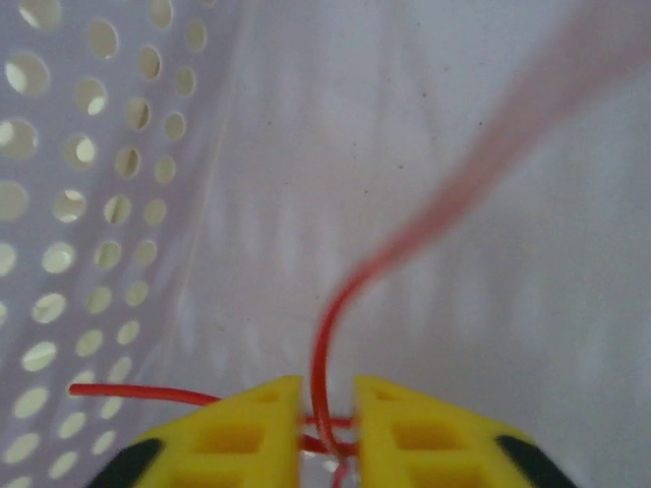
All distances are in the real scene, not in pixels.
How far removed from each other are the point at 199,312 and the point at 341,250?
61 mm

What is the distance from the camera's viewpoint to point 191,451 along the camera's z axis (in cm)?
6.2

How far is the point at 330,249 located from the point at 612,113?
8.7 centimetres

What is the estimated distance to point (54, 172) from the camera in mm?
99

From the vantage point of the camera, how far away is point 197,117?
136 mm

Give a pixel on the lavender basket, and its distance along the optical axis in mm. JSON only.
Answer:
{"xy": [81, 203], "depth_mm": 108}

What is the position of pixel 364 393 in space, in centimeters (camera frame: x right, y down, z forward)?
(0.9, 3.0, 7.9)

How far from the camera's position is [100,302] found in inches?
4.86

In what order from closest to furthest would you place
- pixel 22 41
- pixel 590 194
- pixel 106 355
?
1. pixel 22 41
2. pixel 590 194
3. pixel 106 355

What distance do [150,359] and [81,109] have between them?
3.69 inches

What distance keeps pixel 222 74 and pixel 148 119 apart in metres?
0.034

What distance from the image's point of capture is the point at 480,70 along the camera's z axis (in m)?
0.115

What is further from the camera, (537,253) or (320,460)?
(320,460)

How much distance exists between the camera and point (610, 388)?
0.108 m

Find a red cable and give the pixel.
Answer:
[319,341]

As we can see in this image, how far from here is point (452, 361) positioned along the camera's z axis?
121 millimetres

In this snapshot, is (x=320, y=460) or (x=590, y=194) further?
(x=320, y=460)

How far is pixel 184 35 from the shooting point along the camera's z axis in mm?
121

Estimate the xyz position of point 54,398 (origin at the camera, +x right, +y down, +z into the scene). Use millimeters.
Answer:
(-80, 46, 119)
